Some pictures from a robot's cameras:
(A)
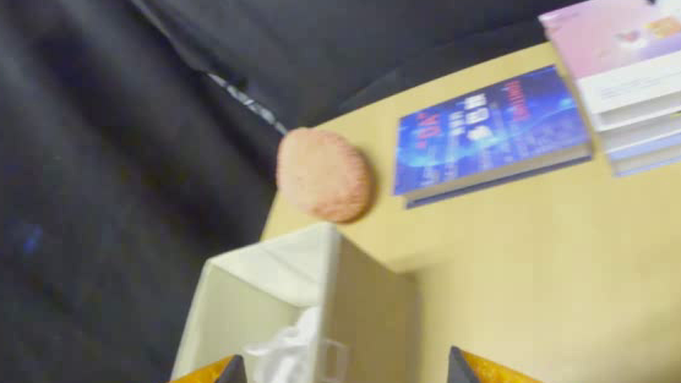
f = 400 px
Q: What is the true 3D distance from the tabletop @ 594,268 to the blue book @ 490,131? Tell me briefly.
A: Somewhere around 9.6 inches.
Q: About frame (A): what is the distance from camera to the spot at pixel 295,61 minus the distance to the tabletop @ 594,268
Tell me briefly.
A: 19.1 inches behind.
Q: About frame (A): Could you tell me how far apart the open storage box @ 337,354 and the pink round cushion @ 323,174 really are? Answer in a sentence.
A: It comes to 13.4 inches.
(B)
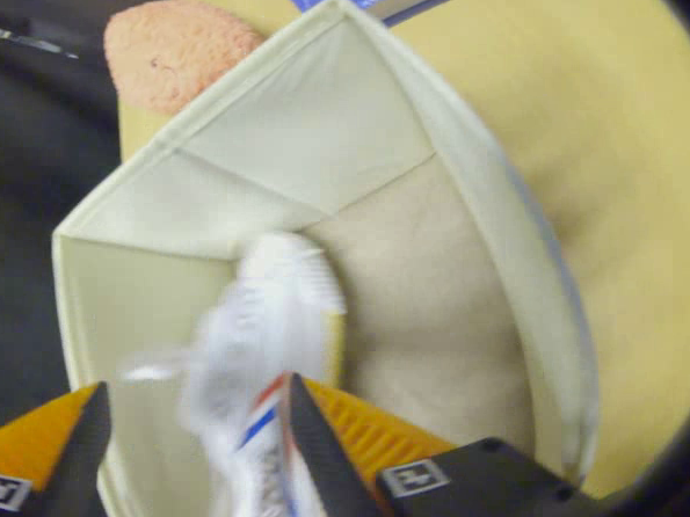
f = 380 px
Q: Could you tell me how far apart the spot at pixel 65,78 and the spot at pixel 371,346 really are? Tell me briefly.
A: approx 26.1 inches
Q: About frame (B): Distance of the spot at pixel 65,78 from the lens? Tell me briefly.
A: Approximately 17.7 inches.
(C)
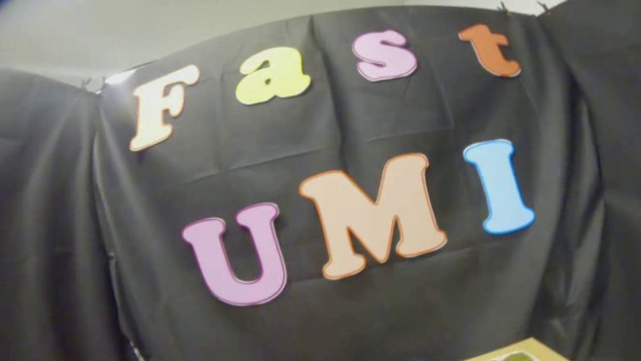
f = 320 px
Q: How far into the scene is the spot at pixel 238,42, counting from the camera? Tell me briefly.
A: 40.3 inches or so.
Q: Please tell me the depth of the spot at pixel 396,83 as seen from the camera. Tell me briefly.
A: Roughly 36.2 inches.
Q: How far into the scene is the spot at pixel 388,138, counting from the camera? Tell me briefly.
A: Approximately 34.9 inches.
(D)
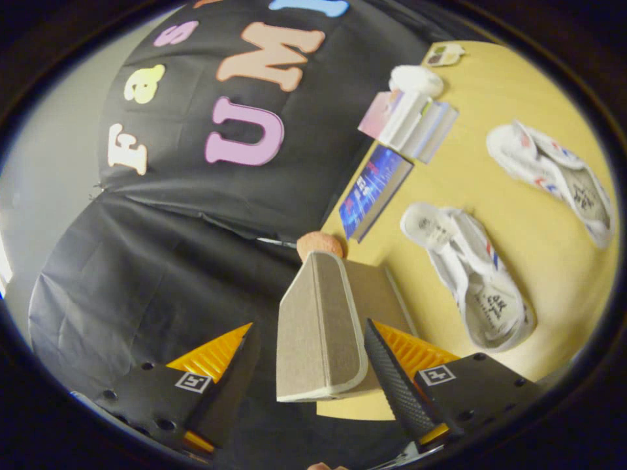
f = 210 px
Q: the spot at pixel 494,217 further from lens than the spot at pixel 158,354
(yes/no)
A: no
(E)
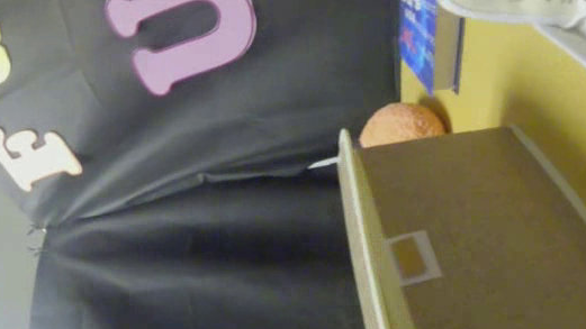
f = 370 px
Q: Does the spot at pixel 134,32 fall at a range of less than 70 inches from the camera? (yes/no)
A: yes
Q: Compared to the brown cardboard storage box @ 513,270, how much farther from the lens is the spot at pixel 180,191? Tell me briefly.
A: Just about 34.7 inches.
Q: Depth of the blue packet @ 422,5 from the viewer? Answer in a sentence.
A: The depth is 16.3 inches.
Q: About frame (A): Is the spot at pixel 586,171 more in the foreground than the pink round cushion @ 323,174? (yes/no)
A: yes
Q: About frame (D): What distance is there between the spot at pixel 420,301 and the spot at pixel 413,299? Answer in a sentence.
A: It's about 0.6 inches.
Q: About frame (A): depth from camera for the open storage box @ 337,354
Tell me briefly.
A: Depth: 11.8 inches.
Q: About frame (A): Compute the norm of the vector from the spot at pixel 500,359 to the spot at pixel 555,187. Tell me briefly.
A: 9.2 inches
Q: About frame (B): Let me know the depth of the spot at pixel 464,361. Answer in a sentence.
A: Its depth is about 9.2 inches.
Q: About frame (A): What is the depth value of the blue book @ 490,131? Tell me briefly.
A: Depth: 19.5 inches.
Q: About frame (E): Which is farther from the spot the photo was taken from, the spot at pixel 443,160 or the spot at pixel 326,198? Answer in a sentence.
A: The spot at pixel 326,198 is farther.
